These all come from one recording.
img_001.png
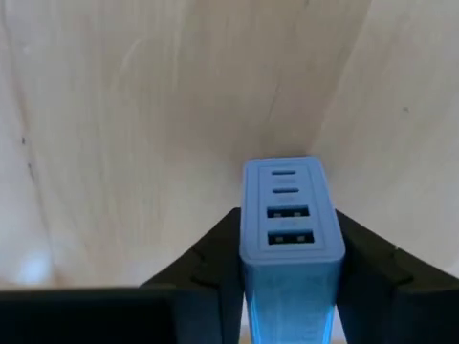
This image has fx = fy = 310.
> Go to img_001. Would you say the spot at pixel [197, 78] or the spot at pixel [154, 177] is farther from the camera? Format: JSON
{"result": "spot at pixel [154, 177]"}
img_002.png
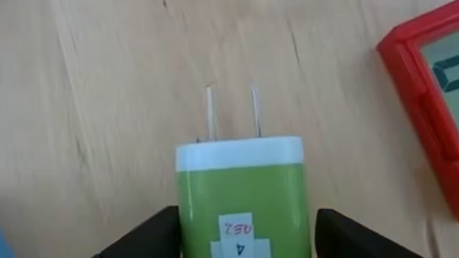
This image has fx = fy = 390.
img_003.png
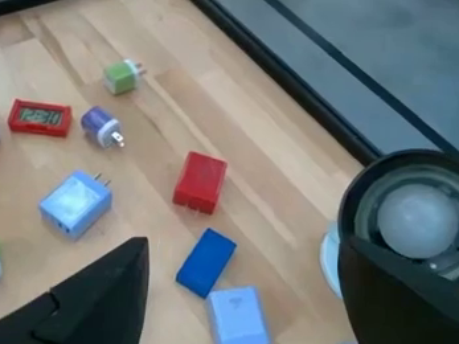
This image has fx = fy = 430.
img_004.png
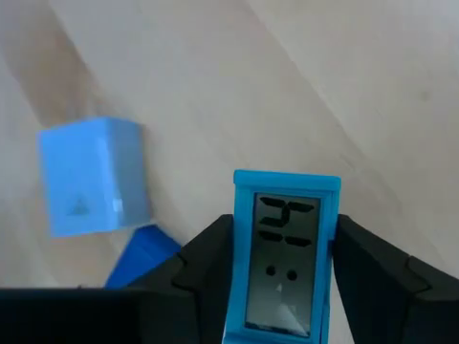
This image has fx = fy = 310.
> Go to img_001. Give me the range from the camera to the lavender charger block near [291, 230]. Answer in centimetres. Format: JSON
{"result_cm": 8.0}
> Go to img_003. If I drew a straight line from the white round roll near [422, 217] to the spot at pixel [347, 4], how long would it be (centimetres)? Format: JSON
{"result_cm": 227.2}
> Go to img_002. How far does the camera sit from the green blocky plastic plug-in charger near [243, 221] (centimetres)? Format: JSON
{"result_cm": 8.9}
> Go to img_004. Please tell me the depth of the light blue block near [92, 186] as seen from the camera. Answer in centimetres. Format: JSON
{"result_cm": 15.5}
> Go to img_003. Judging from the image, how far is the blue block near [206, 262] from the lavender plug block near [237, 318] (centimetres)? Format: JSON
{"result_cm": 6.2}
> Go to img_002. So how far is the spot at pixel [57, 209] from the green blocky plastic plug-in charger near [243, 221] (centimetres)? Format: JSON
{"result_cm": 6.8}
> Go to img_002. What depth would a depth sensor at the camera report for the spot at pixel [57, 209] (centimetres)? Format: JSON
{"result_cm": 12.2}
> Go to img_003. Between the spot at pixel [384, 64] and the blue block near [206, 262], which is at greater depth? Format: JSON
{"result": "spot at pixel [384, 64]"}
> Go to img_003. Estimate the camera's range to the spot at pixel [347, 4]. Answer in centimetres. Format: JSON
{"result_cm": 235.2}
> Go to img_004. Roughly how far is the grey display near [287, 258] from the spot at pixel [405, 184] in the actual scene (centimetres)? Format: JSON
{"result_cm": 6.9}
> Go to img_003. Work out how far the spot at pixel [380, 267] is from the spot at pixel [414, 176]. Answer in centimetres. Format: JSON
{"result_cm": 28.1}
